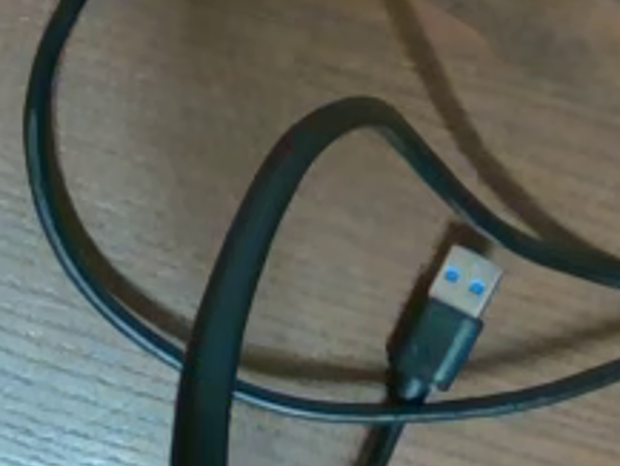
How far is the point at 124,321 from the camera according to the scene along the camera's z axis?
0.200 m

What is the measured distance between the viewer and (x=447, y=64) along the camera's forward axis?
8.27 inches

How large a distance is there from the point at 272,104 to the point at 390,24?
3.0 cm

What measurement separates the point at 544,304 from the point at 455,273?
0.022 metres

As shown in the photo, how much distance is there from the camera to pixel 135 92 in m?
0.198

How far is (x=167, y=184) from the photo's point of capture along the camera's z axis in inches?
7.89

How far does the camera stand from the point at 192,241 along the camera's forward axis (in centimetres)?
20.3

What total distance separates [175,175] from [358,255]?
0.044 metres

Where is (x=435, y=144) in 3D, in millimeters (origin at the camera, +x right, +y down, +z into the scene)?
(26, -19, 211)

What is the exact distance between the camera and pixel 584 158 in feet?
0.714

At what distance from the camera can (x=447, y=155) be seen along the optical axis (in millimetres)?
212

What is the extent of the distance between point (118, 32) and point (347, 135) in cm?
5.4

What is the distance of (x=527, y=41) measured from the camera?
213 millimetres

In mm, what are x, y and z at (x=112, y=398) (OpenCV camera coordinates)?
(-44, 37, 202)

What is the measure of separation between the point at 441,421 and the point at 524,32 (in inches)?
3.42

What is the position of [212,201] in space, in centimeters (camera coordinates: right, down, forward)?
(-2.2, -0.7, 20.3)

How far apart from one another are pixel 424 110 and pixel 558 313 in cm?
5.6

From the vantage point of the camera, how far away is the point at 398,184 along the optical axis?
21.0cm
